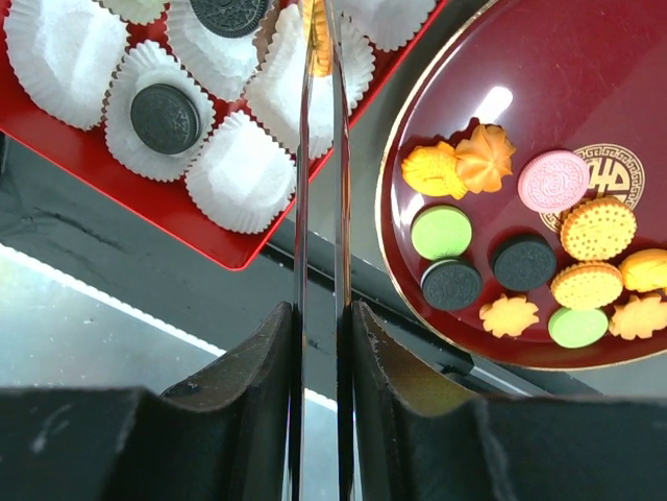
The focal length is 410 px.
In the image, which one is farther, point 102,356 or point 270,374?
point 102,356

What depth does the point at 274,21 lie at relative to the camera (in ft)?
0.77

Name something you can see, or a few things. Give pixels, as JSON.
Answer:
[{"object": "orange cookie", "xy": [318, 42]}]

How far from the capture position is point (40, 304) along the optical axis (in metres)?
0.38

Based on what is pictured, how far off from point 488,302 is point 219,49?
273 millimetres

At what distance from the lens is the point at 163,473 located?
32 mm

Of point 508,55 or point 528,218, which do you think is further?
point 528,218

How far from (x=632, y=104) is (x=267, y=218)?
0.825 feet

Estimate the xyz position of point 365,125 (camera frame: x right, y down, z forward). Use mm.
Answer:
(22, -88, 281)

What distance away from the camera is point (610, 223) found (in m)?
0.28

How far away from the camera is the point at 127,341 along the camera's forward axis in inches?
15.64

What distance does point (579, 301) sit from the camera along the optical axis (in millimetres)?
317

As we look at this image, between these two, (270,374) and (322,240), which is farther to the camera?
(322,240)

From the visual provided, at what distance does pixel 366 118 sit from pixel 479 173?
84 mm

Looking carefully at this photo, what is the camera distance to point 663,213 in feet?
0.95

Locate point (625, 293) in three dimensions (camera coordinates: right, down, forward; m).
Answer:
(0.232, 0.032, 0.321)

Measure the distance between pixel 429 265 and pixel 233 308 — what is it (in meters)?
0.17

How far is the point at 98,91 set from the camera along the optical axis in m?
0.28
